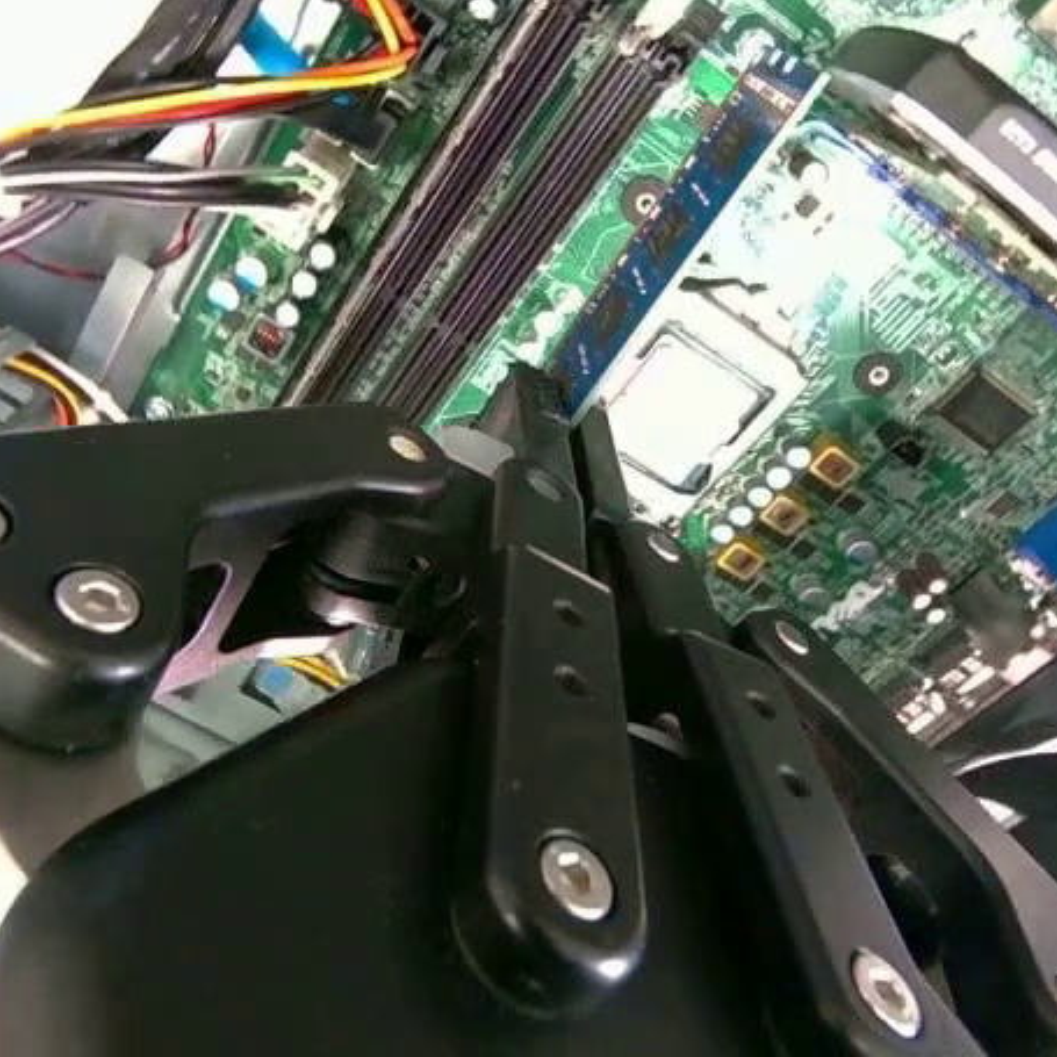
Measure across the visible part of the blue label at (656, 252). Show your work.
Physical size ≈ 6.7 cm
Endpoints: (562, 382), (798, 57)
Size in pixels = sqrt((798 - 562)^2 + (382 - 57)^2) = 402 px
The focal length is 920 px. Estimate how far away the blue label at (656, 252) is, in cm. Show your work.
Depth = focal length * physical size / size in pixels = 920 * 6.7 / 402 = 15.3 cm
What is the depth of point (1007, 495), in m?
0.248
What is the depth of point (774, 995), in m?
0.068
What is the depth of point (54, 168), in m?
0.167
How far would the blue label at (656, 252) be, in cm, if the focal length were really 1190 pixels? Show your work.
Depth = focal length * physical size / size in pixels = 1190 * 6.7 / 402 = 19.8 cm
